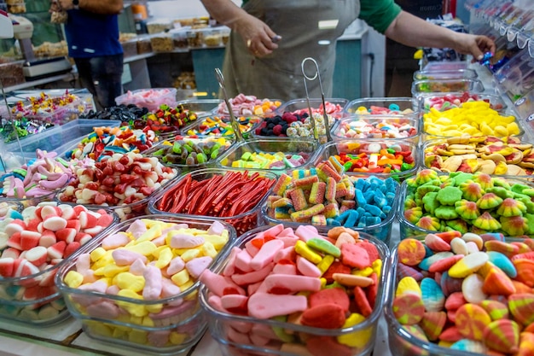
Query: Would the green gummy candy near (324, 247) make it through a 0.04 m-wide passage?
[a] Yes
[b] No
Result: a
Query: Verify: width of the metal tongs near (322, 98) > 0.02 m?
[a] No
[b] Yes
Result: b
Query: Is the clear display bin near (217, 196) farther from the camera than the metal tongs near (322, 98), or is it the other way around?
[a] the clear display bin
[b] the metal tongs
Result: b
